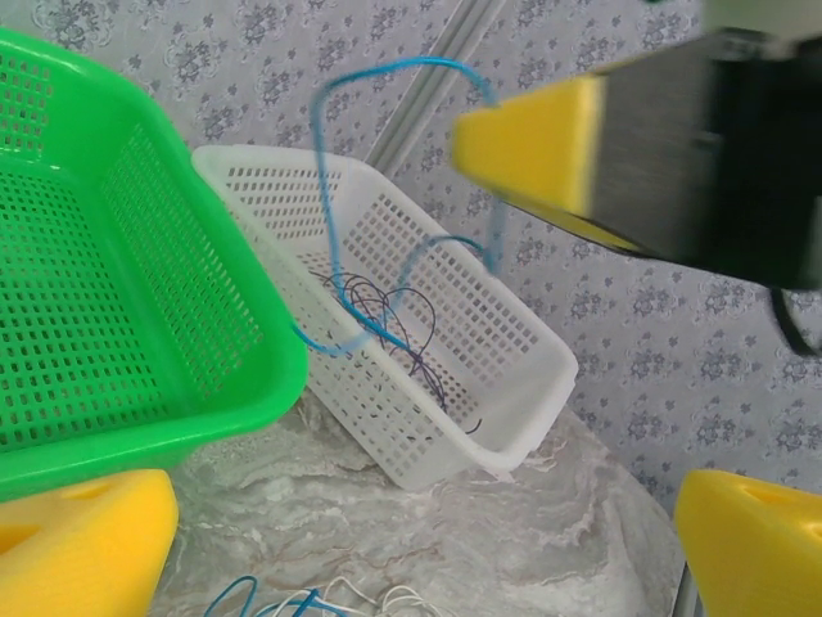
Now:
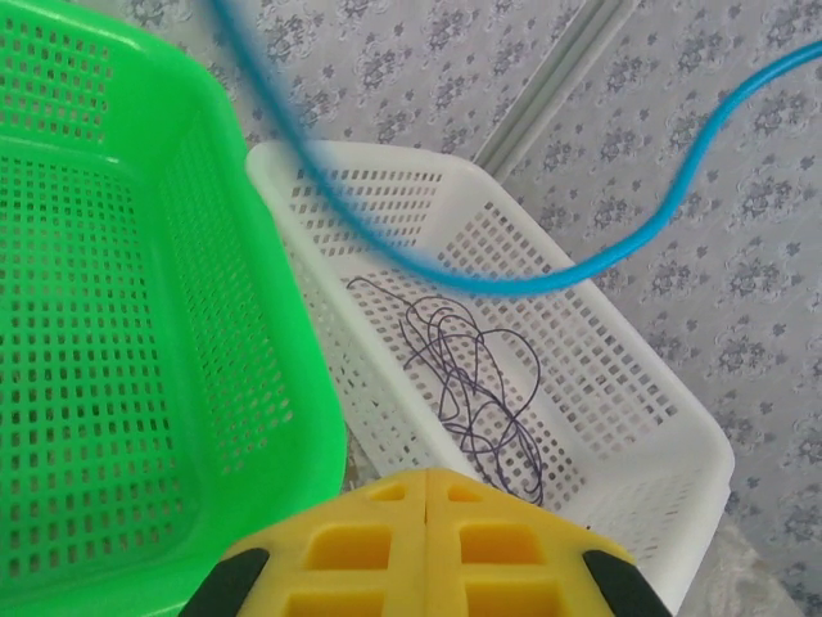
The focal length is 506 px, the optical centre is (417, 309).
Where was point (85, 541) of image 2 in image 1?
hidden
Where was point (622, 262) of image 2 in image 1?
[492, 243]
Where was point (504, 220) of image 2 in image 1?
[395, 207]
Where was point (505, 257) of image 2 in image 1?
[398, 237]
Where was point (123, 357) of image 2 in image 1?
[102, 322]
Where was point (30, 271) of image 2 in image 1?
[6, 257]
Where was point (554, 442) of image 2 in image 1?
[451, 378]
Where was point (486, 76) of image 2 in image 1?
[367, 93]
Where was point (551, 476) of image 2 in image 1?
[452, 401]
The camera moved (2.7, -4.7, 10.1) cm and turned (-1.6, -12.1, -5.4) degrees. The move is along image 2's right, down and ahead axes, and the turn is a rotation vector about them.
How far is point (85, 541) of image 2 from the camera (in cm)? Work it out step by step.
In image 1: hidden, so can't triangulate
Depth by eye ≈ 22.6 cm
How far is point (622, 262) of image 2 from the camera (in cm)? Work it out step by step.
In image 1: (492, 243)
Lens distortion: small
Without the rotation = (492, 243) rotated by (1.6, 12.1, 5.4) degrees = (614, 237)
Disparity in y = 237 - 262 = -25 px
Pixels from centre = 237 - 309 = -72 px
Depth = (focal length · move down - pixels from centre · move ahead) / disparity = (506 · (-4.7) - (-72) · 10.1) / (-25) = (-2378.2 - (-727.2)) / (-25) = -1651 / (-25) = 66.0 cm
